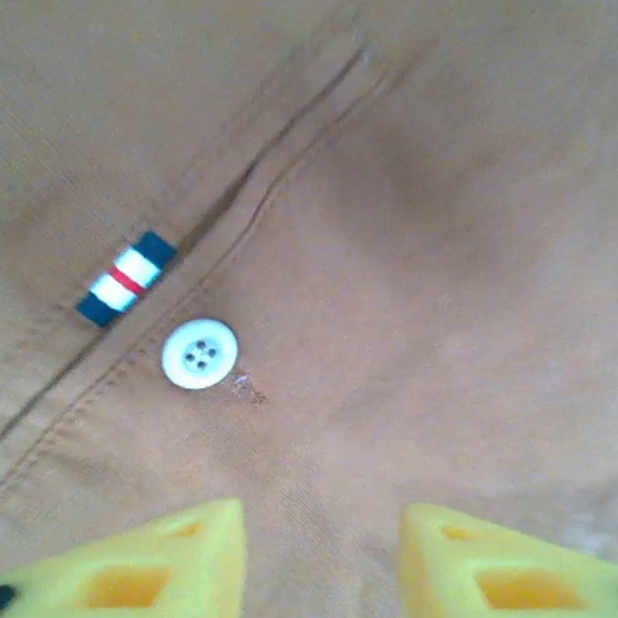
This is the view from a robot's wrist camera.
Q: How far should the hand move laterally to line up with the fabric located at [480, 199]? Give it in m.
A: 0.041 m right
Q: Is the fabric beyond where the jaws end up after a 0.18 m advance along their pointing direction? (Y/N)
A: N
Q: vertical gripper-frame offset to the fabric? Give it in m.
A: 0.032 m up
